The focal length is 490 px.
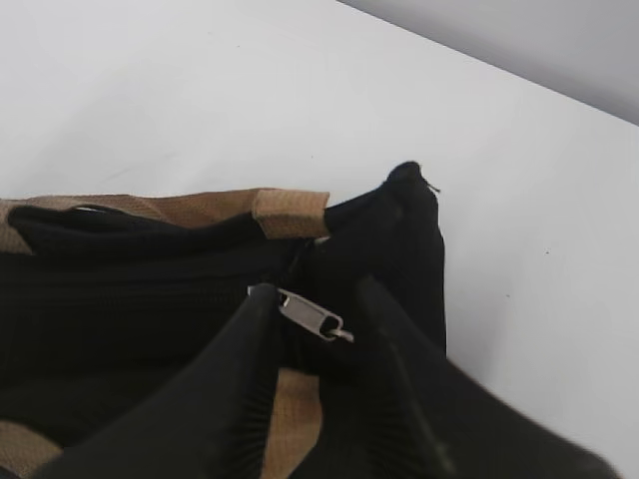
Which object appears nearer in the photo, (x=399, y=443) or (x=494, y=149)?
(x=399, y=443)

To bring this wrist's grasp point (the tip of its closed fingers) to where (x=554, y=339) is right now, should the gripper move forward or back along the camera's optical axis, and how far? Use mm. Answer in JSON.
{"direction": "forward", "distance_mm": 195}

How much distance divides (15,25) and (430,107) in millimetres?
366

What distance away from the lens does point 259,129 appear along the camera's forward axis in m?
0.383

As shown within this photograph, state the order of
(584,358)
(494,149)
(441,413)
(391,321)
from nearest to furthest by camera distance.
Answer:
1. (441,413)
2. (391,321)
3. (584,358)
4. (494,149)

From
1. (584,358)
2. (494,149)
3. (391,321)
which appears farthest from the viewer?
(494,149)

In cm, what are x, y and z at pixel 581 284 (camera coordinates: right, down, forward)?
(17.0, 4.2, 32.3)

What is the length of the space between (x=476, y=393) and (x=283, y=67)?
36.7 centimetres

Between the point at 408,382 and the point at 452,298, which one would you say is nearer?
the point at 408,382

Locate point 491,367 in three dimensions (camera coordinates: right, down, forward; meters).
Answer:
(0.109, 0.094, 0.316)

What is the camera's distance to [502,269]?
33.5cm

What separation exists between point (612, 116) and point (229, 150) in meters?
0.281

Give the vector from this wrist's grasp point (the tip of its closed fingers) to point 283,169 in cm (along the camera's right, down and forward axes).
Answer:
(-2.8, -6.5, 24.5)

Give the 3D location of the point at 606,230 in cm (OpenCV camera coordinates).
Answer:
(19.1, 0.6, 33.1)

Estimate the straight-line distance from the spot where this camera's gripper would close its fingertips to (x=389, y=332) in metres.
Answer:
0.032

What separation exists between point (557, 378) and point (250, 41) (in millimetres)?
338

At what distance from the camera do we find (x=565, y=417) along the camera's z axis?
30.1 cm

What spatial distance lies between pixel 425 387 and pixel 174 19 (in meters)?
0.419

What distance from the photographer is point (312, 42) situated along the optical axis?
411 millimetres

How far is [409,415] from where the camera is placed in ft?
0.225

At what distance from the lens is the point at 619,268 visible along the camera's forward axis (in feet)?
1.056

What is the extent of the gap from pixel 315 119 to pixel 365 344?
0.303 m

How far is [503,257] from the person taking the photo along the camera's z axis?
0.337 m

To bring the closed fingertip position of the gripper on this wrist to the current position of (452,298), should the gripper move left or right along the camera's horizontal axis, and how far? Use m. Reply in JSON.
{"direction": "right", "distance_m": 0.090}

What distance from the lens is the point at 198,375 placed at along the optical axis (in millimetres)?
79

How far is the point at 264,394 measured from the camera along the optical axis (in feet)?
0.327

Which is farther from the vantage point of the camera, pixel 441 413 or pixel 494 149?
pixel 494 149
